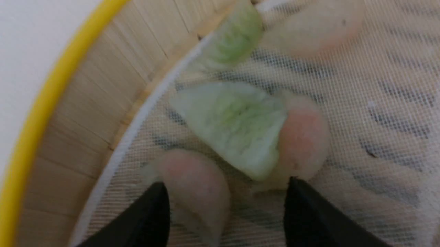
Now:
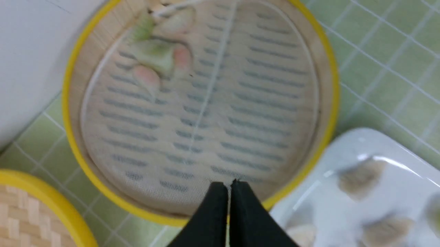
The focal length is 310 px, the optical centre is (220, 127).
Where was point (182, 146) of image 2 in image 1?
out of view
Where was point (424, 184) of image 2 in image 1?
out of view
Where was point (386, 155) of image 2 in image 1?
out of view
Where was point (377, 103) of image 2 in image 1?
out of view
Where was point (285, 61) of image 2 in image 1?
out of view
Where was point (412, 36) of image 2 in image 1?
out of view
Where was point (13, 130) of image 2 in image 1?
out of view
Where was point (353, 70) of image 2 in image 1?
out of view
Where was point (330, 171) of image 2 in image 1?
out of view
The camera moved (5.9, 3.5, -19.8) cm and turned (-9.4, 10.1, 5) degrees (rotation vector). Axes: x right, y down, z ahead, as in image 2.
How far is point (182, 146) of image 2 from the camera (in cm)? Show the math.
Match in image 1: out of view, so can't triangulate
Depth by eye ≈ 31.6 cm
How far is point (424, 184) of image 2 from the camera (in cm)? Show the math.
Match in image 1: out of view, so can't triangulate
Depth by eye ≈ 32.4 cm
